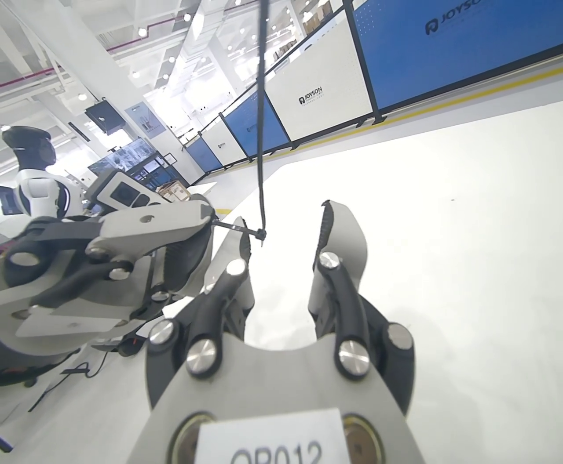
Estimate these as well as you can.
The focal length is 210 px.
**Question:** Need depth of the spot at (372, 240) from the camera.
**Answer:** 27.4 cm

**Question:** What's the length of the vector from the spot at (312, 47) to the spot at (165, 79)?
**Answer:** 456.9 cm

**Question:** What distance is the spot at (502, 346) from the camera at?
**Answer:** 14.2 cm

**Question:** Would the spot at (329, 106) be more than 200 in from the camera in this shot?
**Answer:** no

